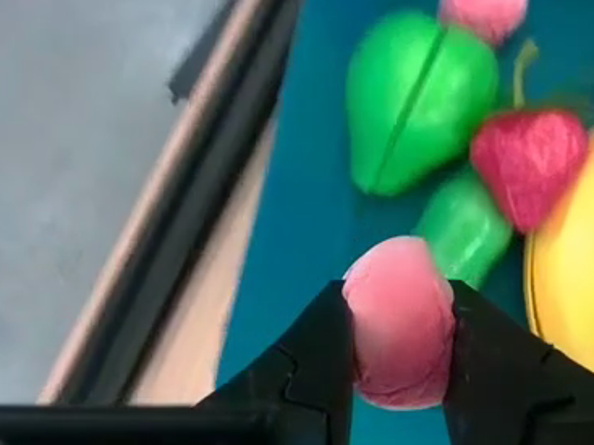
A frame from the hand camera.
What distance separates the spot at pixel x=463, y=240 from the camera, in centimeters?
15.4 centimetres
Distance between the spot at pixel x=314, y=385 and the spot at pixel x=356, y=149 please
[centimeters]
11.4 centimetres
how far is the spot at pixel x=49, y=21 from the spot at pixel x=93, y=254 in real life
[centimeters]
59.3 centimetres
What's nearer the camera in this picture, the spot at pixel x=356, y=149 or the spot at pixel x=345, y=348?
the spot at pixel x=345, y=348
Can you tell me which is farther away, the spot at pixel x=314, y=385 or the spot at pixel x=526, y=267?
the spot at pixel x=526, y=267
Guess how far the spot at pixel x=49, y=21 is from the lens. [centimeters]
133.1 centimetres
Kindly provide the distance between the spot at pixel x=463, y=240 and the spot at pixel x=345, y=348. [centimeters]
8.5 centimetres
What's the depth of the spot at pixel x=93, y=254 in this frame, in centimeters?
122.3 centimetres
